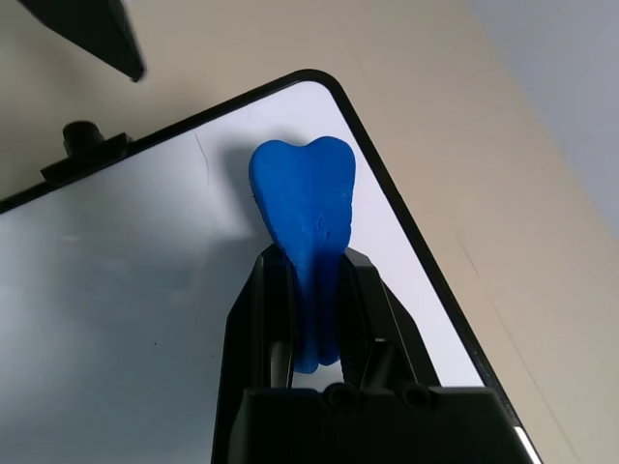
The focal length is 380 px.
- In this picture, how far from the camera is point (425,362), in m? Tell me briefly.
- Relative to the camera, point (425,362) sits at a depth of 0.081 m.
- How far back is the eraser at pixel (307,255) relative to point (268,411), as seen by the camera, in m? Tell me briefly.
- The eraser at pixel (307,255) is farther from the camera than point (268,411) by 0.061 m.
- How far does the camera sit from point (311,201), in m? Tell me briefly.
- Measured from the camera, point (311,201) is 0.125 m away.
- Tell me the distance from the viewpoint to point (328,280). [m] Tell me briefly.
- Measured from the camera, point (328,280) is 0.121 m away.
- Let me know the depth of point (290,248). [m] Tell me briefly.
- Point (290,248) is at a depth of 0.119 m.
- How far does point (310,312) lie from the point of view of this shot, in m? Tell me briefly.
- In this image, the depth of point (310,312) is roughly 0.119 m.
- How far does point (326,354) lie from the point of view of this shot, in m? Tell me briefly.
- Point (326,354) appears at a camera distance of 0.123 m.
- How much is the distance from the eraser at pixel (307,255) to point (326,354), in m? Tell me briefly.
- The distance of the eraser at pixel (307,255) from point (326,354) is about 0.033 m.
